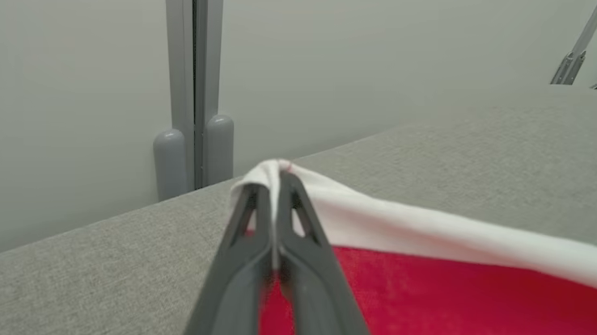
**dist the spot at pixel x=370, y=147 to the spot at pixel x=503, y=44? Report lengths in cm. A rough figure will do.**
Looks like 66 cm.

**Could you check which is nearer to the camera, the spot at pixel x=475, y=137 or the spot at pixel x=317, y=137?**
The spot at pixel x=475, y=137.

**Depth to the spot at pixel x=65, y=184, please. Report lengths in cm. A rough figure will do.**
I'd say 44 cm.

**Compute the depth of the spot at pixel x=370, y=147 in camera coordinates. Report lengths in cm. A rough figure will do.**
Looks like 32 cm.

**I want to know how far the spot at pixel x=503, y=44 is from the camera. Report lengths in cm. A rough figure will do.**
82 cm from the camera.

